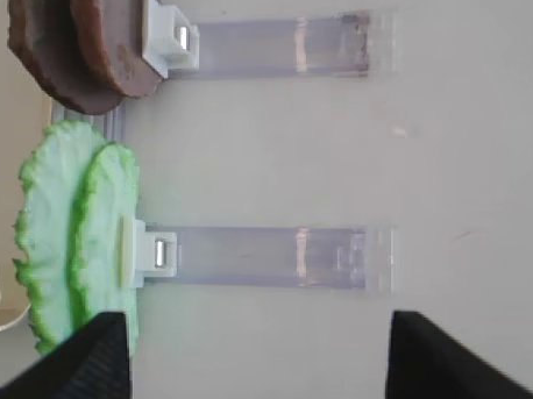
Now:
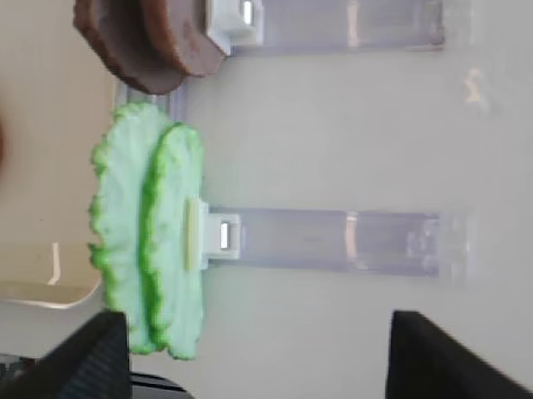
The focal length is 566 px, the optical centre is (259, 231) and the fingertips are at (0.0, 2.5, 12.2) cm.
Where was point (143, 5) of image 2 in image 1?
[78, 27]
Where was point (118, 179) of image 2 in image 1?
[46, 195]
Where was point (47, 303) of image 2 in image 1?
out of view
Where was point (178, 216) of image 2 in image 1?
[111, 234]
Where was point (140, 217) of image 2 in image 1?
[69, 233]
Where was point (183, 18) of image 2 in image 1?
[118, 40]
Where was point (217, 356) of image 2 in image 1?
[154, 375]
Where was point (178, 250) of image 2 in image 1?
[110, 267]
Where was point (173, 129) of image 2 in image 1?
[107, 148]
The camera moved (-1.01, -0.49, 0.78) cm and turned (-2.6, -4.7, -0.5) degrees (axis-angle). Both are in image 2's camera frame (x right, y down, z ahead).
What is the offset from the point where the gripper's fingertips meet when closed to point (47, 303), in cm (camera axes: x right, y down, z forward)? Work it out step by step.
Match in image 1: out of view, so can't triangulate
Estimated depth ~ 33.9 cm
Right of the camera = (x - centre x) * depth / focal length = (47 - 259) * 33.9 / 566 = -12.7 cm
Down from the camera = (y - centre y) * depth / focal length = (303 - 231) * 33.9 / 566 = 4.3 cm
Offset = (right, down, depth) - fingertips = (-12.7, 4.3, 33.9) - (0.0, 2.5, 12.2) = (-12.7, 1.8, 21.7) cm
If I closed now, would that point be between the fingertips? no
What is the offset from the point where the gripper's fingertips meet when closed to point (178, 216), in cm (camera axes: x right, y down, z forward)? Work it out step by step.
Match in image 1: (111, 234)
Lens distortion: small
Without the rotation = (111, 234) rotated by (2.6, 4.7, 0.5) degrees = (160, 207)
Disparity in x = 160 - 178 = -18 px
Pixels from centre = 160 - 259 = -99 px
Depth = (focal length * move right - pixels from centre * move ahead) / disparity = (566 * (-1.01) - (-99) * 0.78) / (-18) = (-571.66 - (-77.22)) / (-18) = -494.44 / (-18) = 27.5 cm
Right of the camera = (x - centre x) * depth / focal length = (178 - 259) * 27.5 / 566 = -3.9 cm
Down from the camera = (y - centre y) * depth / focal length = (216 - 231) * 27.5 / 566 = -0.7 cm
Offset = (right, down, depth) - fingertips = (-3.9, -0.7, 27.5) - (0.0, 2.5, 12.2) = (-3.9, -3.2, 15.3) cm
If I closed now, would that point be between the fingertips? no
